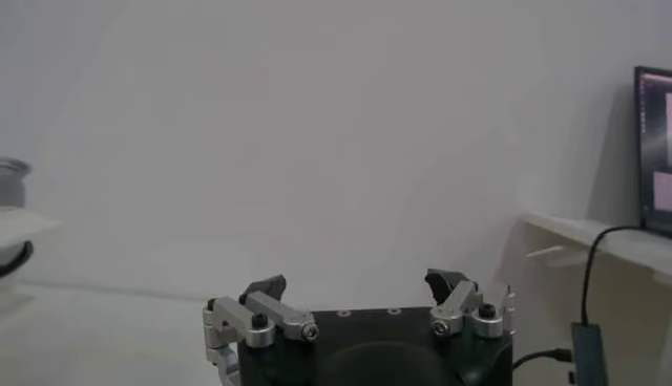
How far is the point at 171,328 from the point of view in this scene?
48.1 cm

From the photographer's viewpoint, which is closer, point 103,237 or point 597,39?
point 597,39

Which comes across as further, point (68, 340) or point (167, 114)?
point (167, 114)

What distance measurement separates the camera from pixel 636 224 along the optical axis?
1.678 ft

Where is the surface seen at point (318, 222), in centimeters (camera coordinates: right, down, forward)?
(-3.2, 3.6, 54.3)

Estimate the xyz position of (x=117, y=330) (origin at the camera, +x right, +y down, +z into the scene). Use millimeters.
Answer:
(-297, 176, 459)

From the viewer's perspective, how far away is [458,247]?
53.5 centimetres

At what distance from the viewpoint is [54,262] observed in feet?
1.814

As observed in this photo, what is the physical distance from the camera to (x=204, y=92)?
51.9 centimetres

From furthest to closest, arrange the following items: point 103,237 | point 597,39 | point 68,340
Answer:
point 103,237
point 597,39
point 68,340

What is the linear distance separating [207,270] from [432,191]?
37.9cm

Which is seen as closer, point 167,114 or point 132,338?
point 132,338

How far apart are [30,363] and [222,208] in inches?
11.10

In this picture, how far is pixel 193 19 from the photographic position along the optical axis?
1.654 ft

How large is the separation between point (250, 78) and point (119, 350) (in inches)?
15.83

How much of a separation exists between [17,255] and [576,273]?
622 mm

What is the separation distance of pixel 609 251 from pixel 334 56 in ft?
1.365

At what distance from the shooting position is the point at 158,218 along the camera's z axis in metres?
0.548

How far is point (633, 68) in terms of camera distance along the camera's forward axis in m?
0.488

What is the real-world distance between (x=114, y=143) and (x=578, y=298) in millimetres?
724

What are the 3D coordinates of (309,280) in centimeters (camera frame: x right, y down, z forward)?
(-4.8, 13.0, 55.9)

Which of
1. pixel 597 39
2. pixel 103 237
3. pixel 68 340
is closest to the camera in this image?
pixel 68 340

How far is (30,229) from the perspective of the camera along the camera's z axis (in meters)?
0.239
